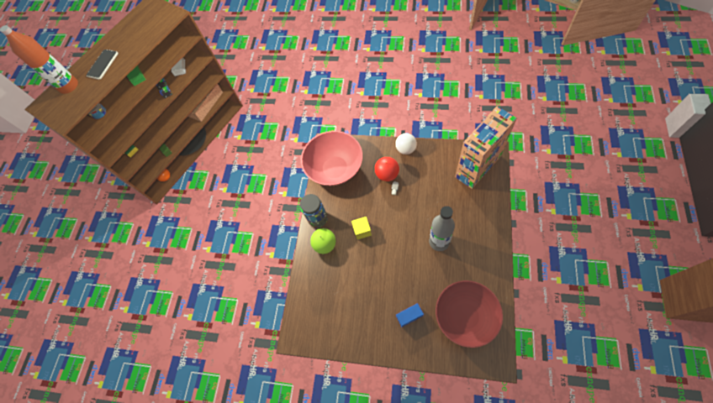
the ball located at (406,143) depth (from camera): 1.3 metres.
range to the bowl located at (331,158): 1.4 metres.
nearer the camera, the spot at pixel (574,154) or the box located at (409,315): The box located at (409,315).
